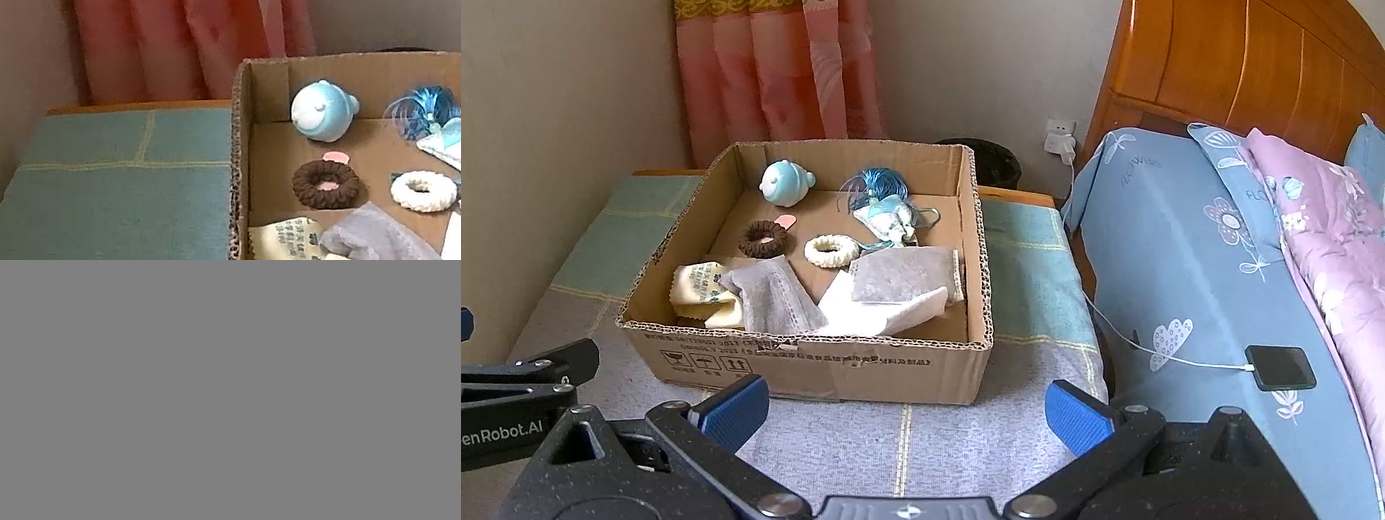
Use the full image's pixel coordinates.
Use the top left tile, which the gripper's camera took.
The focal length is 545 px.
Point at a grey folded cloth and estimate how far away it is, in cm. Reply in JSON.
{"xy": [385, 252], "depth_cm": 30.4}
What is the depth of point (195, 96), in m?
0.77
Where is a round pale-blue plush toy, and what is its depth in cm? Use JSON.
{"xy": [322, 110], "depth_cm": 40.2}
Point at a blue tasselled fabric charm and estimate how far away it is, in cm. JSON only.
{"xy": [457, 140], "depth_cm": 38.8}
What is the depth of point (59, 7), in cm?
66.7
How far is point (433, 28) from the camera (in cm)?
113.9
